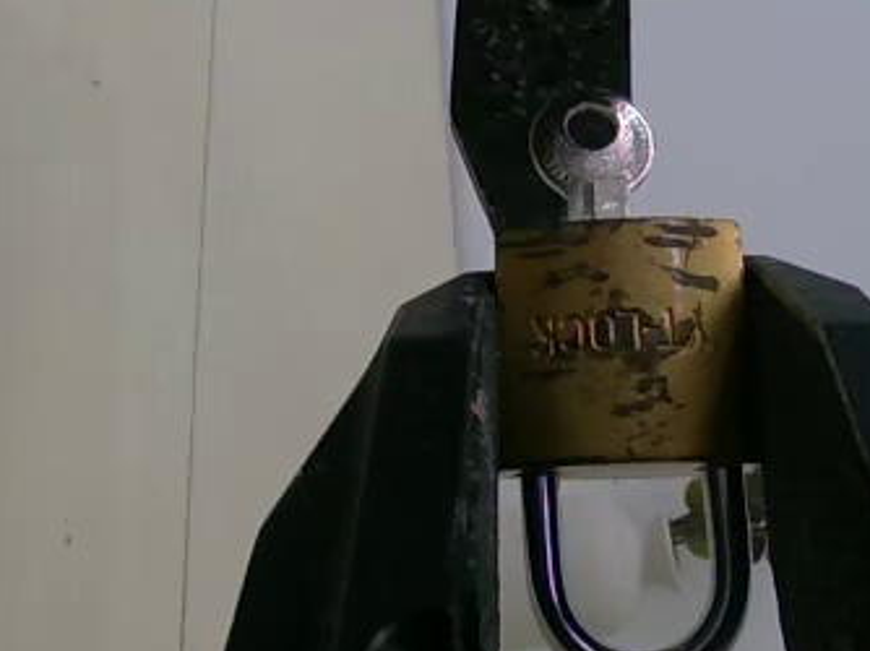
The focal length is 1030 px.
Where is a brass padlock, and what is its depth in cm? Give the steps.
Pixel: (621, 308)
Endpoints: (619, 219), (623, 462)
Size in pixels = √((623 - 619)² + (462 - 219)²) = 243 px
Real size ≈ 2.2 cm
Depth = focal length × real size / size in pixels = 1030 × 2.2 / 243 = 9.3 cm
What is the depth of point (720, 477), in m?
0.095
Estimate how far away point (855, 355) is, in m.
0.074
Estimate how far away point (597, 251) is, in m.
0.096
